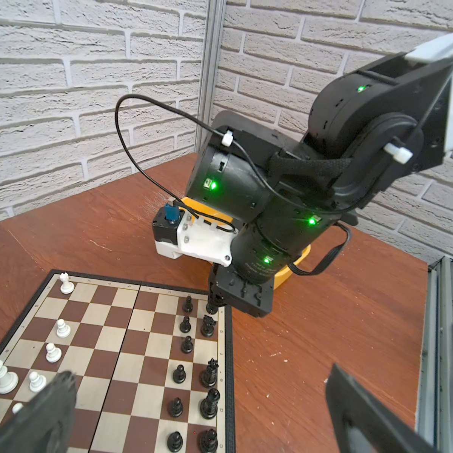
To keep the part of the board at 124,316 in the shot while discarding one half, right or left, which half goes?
right
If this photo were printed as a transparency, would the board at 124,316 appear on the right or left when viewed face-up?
left
